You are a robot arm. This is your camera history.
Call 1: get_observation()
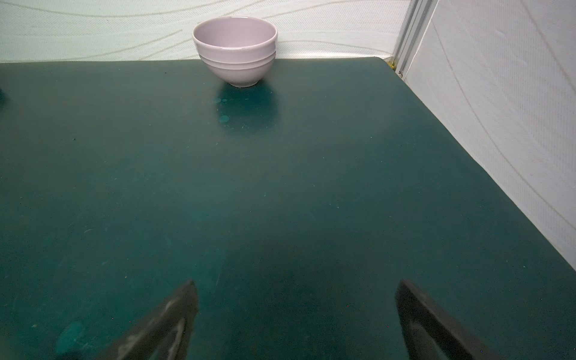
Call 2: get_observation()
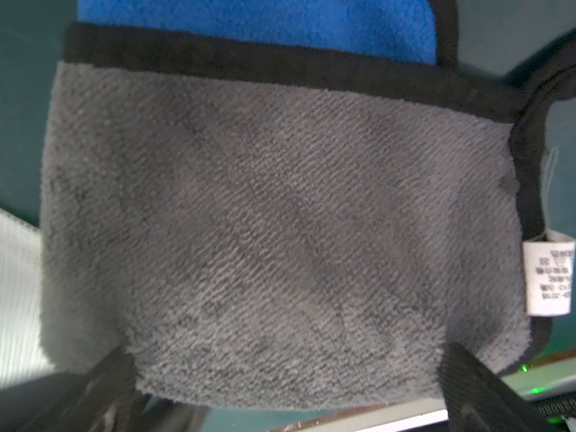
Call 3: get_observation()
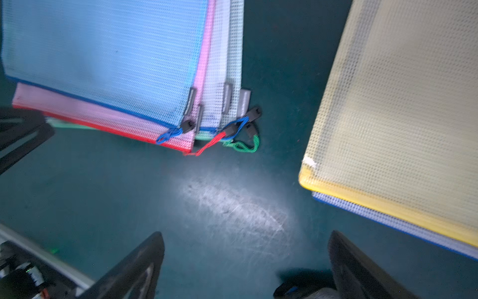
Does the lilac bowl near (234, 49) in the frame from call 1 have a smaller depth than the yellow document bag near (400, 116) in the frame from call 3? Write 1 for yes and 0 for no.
0
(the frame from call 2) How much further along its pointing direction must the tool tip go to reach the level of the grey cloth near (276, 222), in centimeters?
2.0 centimeters
